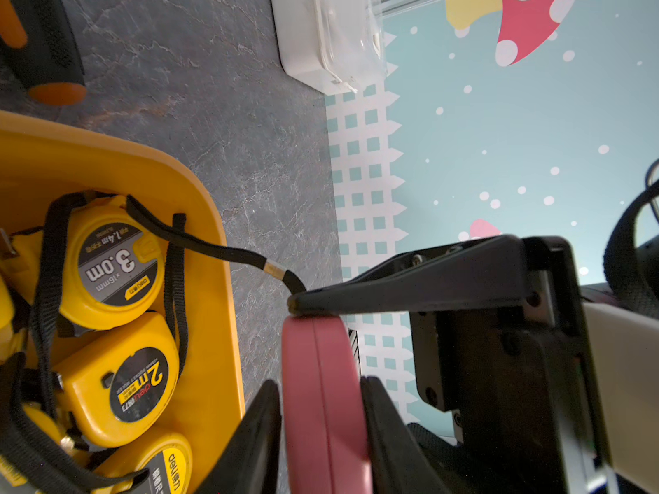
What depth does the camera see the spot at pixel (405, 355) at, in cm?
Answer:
73.0 centimetres
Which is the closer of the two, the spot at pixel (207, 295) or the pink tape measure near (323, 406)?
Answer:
the pink tape measure near (323, 406)
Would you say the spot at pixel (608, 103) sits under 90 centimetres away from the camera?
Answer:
yes
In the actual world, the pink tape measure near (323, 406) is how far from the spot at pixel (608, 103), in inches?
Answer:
29.5 inches
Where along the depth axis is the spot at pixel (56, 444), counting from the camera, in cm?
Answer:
10.3 centimetres
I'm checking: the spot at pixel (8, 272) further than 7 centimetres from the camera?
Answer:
yes
